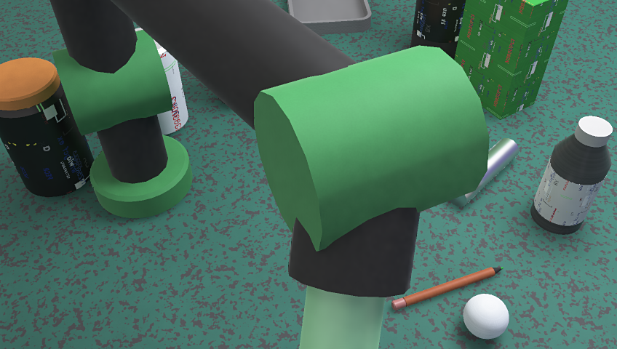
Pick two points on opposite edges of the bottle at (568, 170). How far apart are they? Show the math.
Physical size ≈ 5.3 cm
Endpoints: (549, 161), (599, 187)
Size in the image = √((599 - 549)² + (187 - 161)²) = 56 px
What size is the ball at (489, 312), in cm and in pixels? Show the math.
Physical size ≈ 3.8 cm
Endpoints: (470, 331), (501, 301)
Size in the image = √((501 - 470)² + (331 - 301)²) = 43 px
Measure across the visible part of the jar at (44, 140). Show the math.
Physical size ≈ 15.4 cm
Endpoints: (10, 61), (67, 193)
Size in the image = √((67 - 10)² + (193 - 61)²) = 144 px
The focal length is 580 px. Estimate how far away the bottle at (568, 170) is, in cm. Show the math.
Distance from the camera = focal length × physical size / size in the image = 580 × 5.3 / 56 = 54.9 cm
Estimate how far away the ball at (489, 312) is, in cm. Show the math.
Distance from the camera = focal length × physical size / size in the image = 580 × 3.8 / 43 = 51.3 cm
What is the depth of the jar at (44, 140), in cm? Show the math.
Distance from the camera = focal length × physical size / size in the image = 580 × 15.4 / 144 = 62.0 cm
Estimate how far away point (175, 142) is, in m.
0.676
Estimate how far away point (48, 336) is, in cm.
54.0
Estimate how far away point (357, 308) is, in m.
0.287
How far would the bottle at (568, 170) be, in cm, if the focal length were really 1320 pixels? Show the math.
Distance from the camera = focal length × physical size / size in the image = 1320 × 5.3 / 56 = 124.9 cm
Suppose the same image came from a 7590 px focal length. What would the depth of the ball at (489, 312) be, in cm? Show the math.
Distance from the camera = focal length × physical size / size in the image = 7590 × 3.8 / 43 = 670.7 cm
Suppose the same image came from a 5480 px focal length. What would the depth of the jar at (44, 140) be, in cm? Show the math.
Distance from the camera = focal length × physical size / size in the image = 5480 × 15.4 / 144 = 586.1 cm
